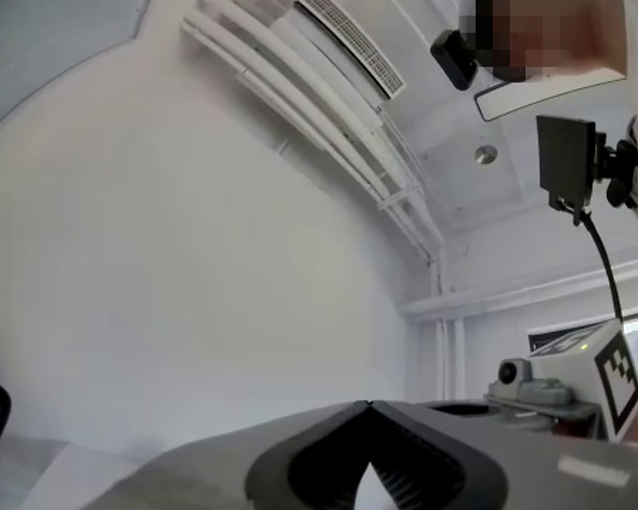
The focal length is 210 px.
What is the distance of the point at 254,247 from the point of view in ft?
4.445

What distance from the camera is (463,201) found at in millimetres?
2385

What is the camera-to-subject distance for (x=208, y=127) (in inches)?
55.01

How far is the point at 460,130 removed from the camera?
1.797 metres

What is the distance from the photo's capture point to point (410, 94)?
172.7cm

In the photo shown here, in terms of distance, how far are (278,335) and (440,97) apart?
8.078 feet

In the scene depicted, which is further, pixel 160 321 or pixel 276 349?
pixel 276 349

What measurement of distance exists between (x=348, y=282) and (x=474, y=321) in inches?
58.44

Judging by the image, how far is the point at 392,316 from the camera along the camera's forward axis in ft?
6.759

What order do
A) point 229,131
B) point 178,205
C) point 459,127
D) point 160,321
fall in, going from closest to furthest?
point 160,321, point 178,205, point 229,131, point 459,127

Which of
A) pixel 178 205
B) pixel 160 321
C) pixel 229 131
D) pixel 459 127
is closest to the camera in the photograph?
pixel 160 321

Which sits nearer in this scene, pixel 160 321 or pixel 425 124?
pixel 160 321

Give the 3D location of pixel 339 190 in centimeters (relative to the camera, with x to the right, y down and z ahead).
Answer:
(19.4, -65.2, 214.0)

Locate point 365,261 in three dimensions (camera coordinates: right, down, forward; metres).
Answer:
(0.445, 0.057, 2.050)

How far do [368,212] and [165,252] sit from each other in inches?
76.19

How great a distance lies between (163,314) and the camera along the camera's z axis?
0.917 meters

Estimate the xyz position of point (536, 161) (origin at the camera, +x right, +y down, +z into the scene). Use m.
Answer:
(2.376, -1.197, 1.645)

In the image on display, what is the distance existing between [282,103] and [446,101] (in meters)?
1.499

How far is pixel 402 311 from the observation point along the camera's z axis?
2129mm

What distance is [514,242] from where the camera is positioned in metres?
1.878

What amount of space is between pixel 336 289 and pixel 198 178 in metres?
1.220

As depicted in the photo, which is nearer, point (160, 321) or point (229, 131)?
point (160, 321)

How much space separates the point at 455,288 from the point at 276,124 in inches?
98.08
